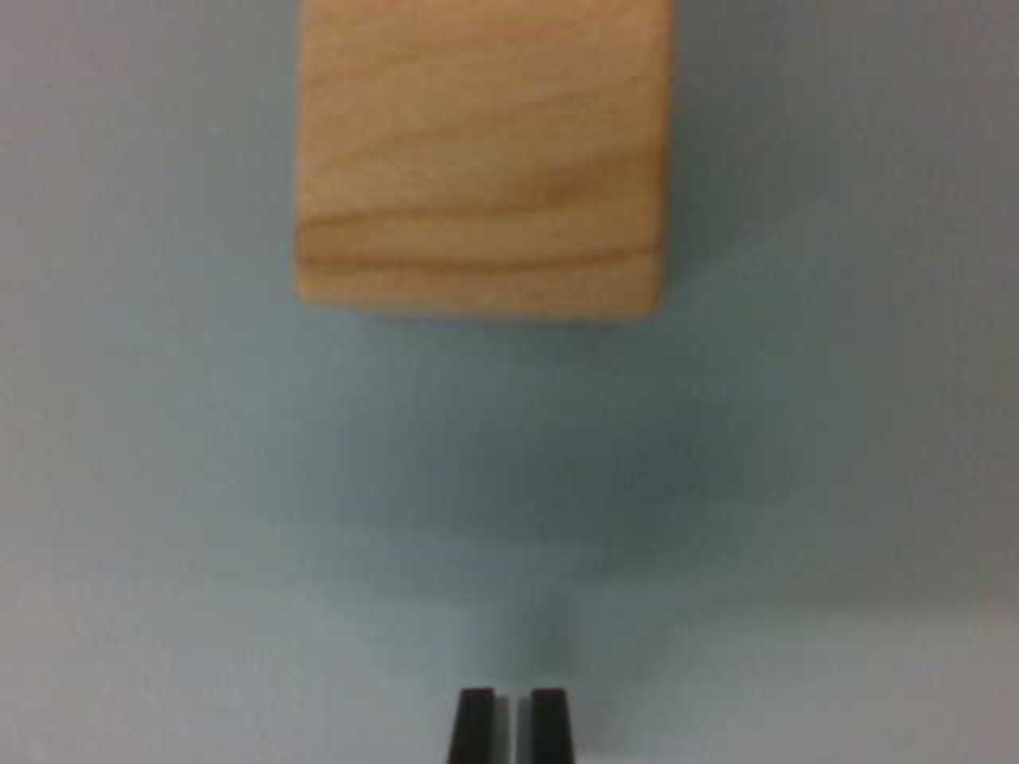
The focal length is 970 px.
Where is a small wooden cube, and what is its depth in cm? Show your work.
Location: (483, 139)
Edges: (296, 148), (666, 160)
Span in the image = √((666 - 296)² + (160 - 148)²) = 370 px
Physical span ≈ 4.3 cm
Depth = focal length × physical span / span in the image = 970 × 4.3 / 370 = 11.3 cm
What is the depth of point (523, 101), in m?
0.11
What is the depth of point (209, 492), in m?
0.16
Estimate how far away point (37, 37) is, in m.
0.16
